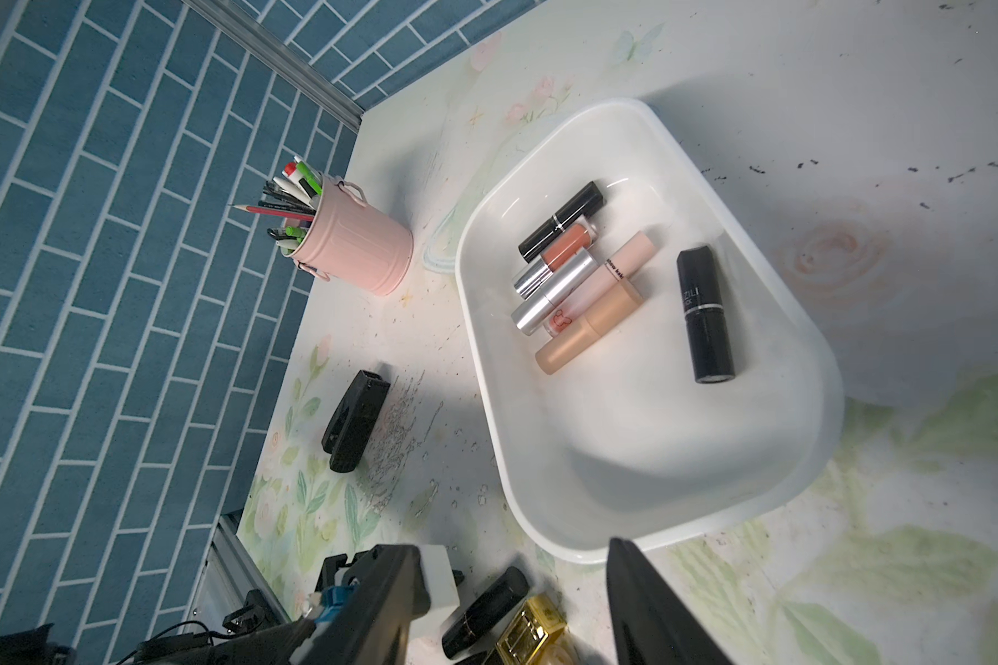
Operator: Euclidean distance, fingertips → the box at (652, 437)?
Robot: Close to 0.168 m.
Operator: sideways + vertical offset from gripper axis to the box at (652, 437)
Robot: Move the gripper 0.094 m to the right and 0.065 m down.
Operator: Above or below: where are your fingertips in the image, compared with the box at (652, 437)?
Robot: In the image, the fingertips are below the box at (652, 437).
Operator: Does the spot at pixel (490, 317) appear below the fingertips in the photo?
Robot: No.
